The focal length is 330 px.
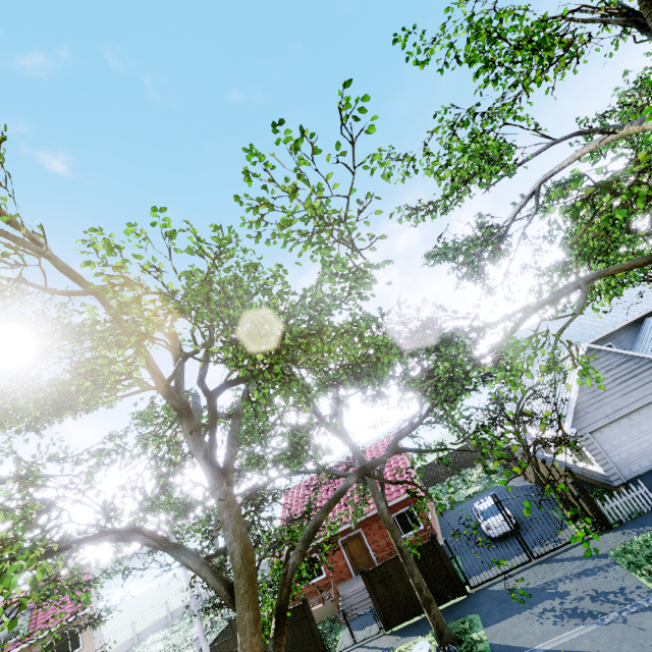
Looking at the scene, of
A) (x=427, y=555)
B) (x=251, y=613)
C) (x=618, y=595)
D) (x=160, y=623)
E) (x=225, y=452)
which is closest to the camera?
(x=251, y=613)

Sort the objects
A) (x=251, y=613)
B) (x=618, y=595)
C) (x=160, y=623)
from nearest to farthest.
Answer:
(x=251, y=613)
(x=618, y=595)
(x=160, y=623)

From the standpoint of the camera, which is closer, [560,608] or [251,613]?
[251,613]

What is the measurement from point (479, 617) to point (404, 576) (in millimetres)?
3342

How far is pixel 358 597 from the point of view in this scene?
18.0 meters

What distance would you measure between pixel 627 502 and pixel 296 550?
15.6 m

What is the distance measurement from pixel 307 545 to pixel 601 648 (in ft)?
32.1

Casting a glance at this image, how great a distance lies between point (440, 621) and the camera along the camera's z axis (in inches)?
478

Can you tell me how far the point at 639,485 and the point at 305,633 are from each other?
16.9m

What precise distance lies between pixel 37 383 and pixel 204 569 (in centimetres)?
657

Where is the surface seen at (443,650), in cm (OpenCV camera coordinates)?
(424, 1169, 1175)

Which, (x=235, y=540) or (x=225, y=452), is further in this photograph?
(x=225, y=452)

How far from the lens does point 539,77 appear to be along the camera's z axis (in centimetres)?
682

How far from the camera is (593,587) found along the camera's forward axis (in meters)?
11.2

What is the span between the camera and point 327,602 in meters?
18.8

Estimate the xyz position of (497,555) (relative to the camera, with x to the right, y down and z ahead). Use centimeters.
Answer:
(763, 1021, 1448)

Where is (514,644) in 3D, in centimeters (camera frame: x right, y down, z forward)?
(621, 1047, 1072)

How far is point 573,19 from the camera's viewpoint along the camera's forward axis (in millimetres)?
6633

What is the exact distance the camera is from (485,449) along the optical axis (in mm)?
9125

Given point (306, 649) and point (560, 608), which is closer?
point (560, 608)

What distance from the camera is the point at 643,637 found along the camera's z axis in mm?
8820

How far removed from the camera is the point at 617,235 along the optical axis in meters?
7.35

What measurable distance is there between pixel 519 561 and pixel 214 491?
15.6 meters
